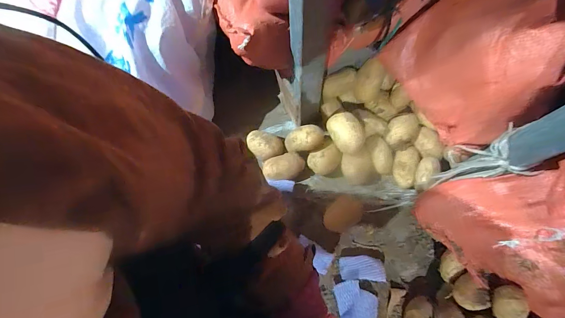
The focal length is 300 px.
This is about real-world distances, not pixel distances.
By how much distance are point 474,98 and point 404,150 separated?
211 millimetres

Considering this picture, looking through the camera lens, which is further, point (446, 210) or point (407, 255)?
point (407, 255)

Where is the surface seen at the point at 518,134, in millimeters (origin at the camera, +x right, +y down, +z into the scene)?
(344, -36, 437)

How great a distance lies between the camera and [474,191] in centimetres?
54.4

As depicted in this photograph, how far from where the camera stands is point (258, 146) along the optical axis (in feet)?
2.343

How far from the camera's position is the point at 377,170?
72.2 cm

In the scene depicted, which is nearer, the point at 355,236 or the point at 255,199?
the point at 255,199

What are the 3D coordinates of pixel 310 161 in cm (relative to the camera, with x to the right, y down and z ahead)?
(6.6, 0.7, 70.3)

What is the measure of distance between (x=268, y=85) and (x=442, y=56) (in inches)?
17.81

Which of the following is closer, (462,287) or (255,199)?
(255,199)

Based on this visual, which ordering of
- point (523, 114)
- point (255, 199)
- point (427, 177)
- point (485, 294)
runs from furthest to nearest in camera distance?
point (427, 177) → point (485, 294) → point (523, 114) → point (255, 199)

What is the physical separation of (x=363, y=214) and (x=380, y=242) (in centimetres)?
7.2

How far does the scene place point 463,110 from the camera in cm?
54.6

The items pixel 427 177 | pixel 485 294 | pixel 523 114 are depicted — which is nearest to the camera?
pixel 523 114

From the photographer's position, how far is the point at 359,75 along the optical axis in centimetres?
69.1

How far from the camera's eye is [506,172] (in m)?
0.485

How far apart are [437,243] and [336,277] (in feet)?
0.798

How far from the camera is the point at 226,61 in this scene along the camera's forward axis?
0.778 meters

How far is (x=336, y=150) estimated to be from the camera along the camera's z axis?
697 mm

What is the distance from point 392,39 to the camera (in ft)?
1.887

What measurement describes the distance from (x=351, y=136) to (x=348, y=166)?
3.04 inches

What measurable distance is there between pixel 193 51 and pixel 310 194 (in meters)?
0.418

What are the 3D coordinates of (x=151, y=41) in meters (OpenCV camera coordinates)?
(-0.245, -0.220, 0.563)
